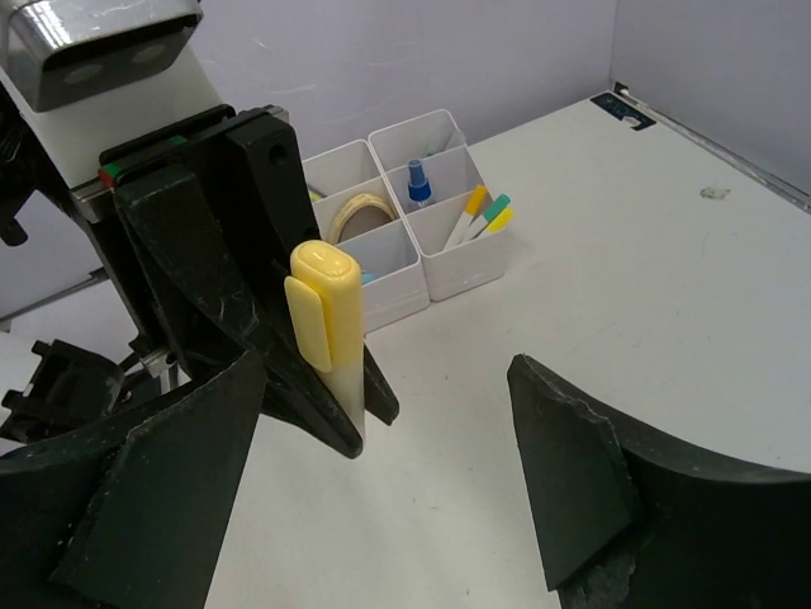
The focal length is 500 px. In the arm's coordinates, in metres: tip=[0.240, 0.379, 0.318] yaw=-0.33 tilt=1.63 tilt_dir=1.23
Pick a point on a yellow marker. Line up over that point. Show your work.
Yellow marker: pixel (325, 292)
Where the gripper would land: (469, 600)
Gap right in the picture ≈ -0.012 m
Gap up in the picture ≈ 0.012 m
Picture right, in the arm's axes = (cos(yaw), sin(yaw)) = (cos(-0.33), sin(-0.33)) = (0.946, -0.324)
Picture up, in the arm's axes = (-sin(yaw), cos(yaw)) = (0.324, 0.946)
Move = gap right × picture right + gap up × picture up = -0.012 × (0.946, -0.324) + 0.012 × (0.324, 0.946) = (-0.007, 0.015) m
New position = tip + move = (0.240, 0.379) + (-0.007, 0.015) = (0.233, 0.394) m
Distance to move = √((-0.007)² + 0.015²) = 0.017 m
Lined up to begin with (within 0.02 m)? 0.017 < 0.02, so yes
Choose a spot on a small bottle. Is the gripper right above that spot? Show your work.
Small bottle: pixel (421, 196)
Where the gripper would land: (469, 600)
Gap right in the picture ≈ -0.011 m
Gap up in the picture ≈ 0.345 m
Picture right, in the arm's axes = (cos(yaw), sin(yaw)) = (cos(-0.33), sin(-0.33)) = (0.946, -0.324)
Picture up, in the arm's axes = (-sin(yaw), cos(yaw)) = (0.324, 0.946)
Move = gap right × picture right + gap up × picture up = -0.011 × (0.946, -0.324) + 0.345 × (0.324, 0.946) = (0.101, 0.330) m
New position = tip + move = (0.240, 0.379) + (0.101, 0.330) = (0.341, 0.709) m
Distance to move = √(0.101² + 0.330²) = 0.345 m
Lined up (within 0.02 m)? 0.345 ≥ 0.02, so no
